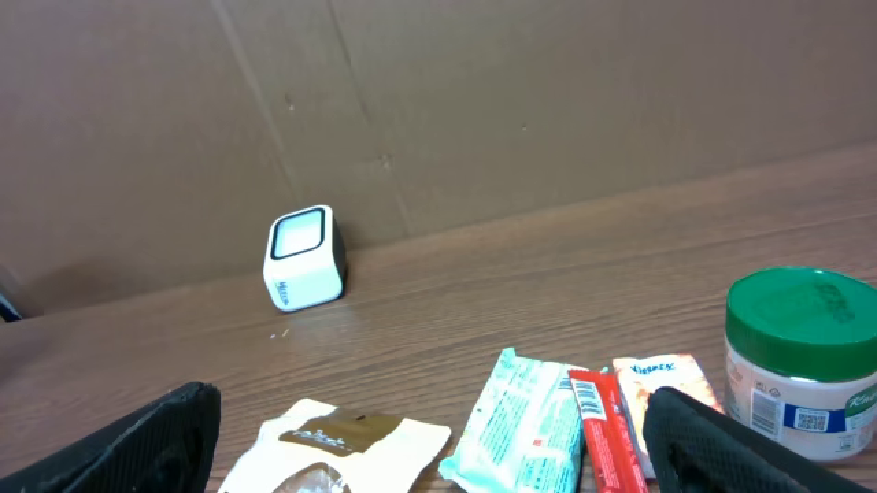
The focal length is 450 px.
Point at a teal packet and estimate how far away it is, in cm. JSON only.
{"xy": [518, 447], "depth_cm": 26.6}
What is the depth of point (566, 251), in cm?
49.8
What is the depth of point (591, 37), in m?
0.511
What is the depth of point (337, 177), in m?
0.637
